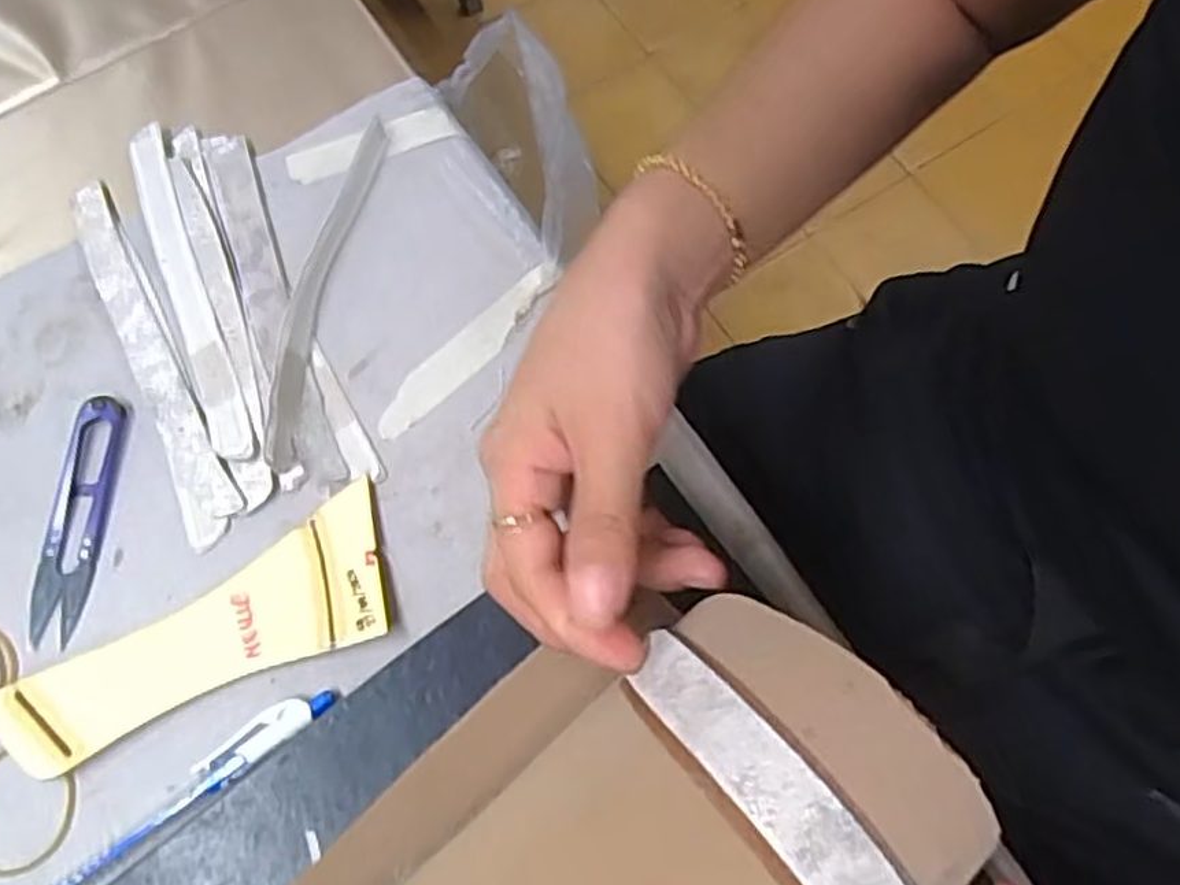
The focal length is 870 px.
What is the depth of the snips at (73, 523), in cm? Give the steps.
Edges: (109, 395), (41, 650)
Real size ~ 11.0 cm
Apparent size = sqrt((109 - 41)**2 + (650 - 395)**2) = 264 px
Distance from the camera = focal length * real size / apparent size = 870 * 11.0 / 264 = 36.2 cm
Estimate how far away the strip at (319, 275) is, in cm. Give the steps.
Edges: (377, 118), (272, 467)
Real size ~ 16.6 cm
Apparent size = sqrt((377 - 272)**2 + (467 - 118)**2) = 364 px
Distance from the camera = focal length * real size / apparent size = 870 * 16.6 / 364 = 39.7 cm
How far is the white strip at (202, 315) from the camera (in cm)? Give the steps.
Edges: (138, 133), (242, 462)
Real size ~ 16.0 cm
Apparent size = sqrt((242 - 138)**2 + (462 - 133)**2) = 345 px
Distance from the camera = focal length * real size / apparent size = 870 * 16.0 / 345 = 40.3 cm
